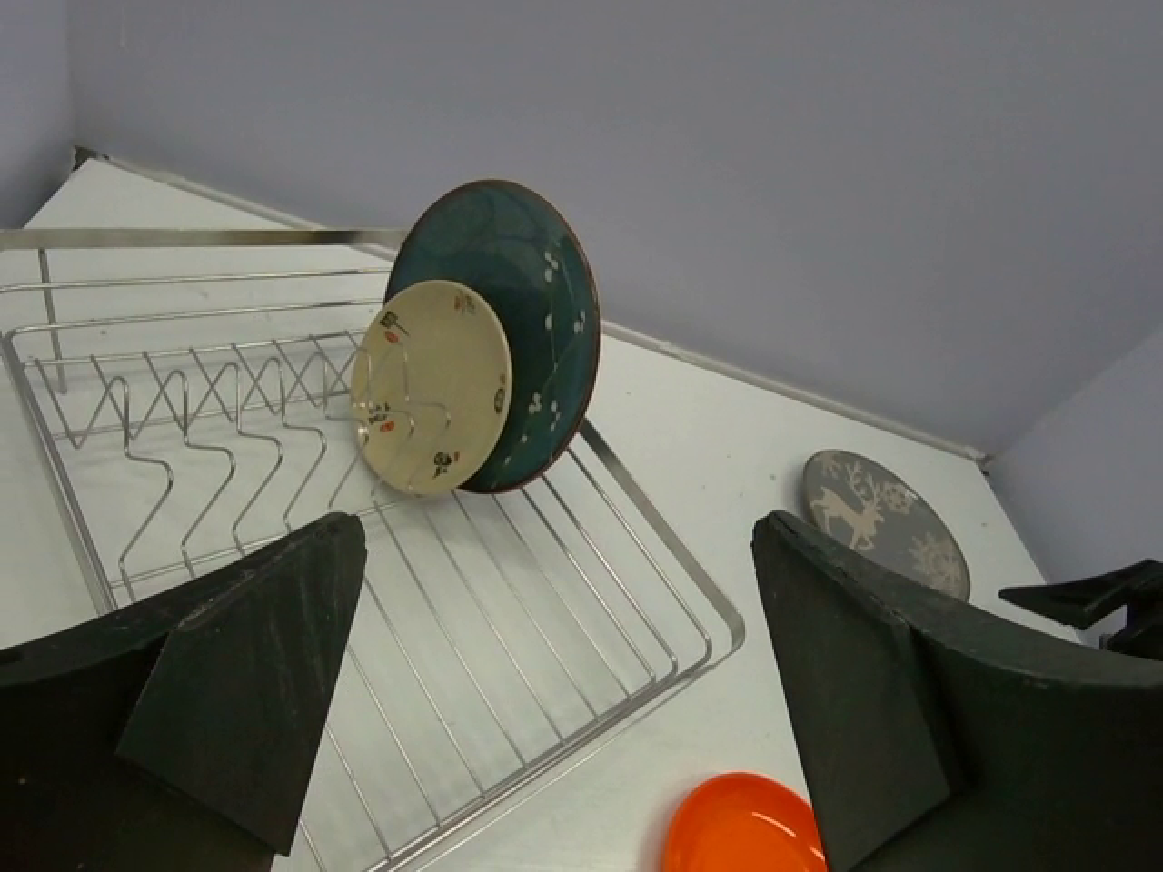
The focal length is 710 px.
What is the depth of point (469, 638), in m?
0.467
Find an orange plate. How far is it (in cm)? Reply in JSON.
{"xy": [740, 822], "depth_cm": 46.3}
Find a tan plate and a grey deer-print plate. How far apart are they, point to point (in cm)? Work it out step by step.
Tan plate: pixel (433, 364), depth ≈ 50.2 cm
Grey deer-print plate: pixel (862, 504), depth ≈ 77.9 cm
Offset across the image ≈ 42.8 cm
Depth offset = 77.9 - 50.2 = 27.7 cm
Distance = √(offset across the image² + depth offset²) = √(42.8² + 27.7²) = 51.0 cm
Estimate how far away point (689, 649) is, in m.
0.546
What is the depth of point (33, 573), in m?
0.379
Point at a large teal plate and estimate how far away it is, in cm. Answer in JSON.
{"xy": [491, 237], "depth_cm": 46.9}
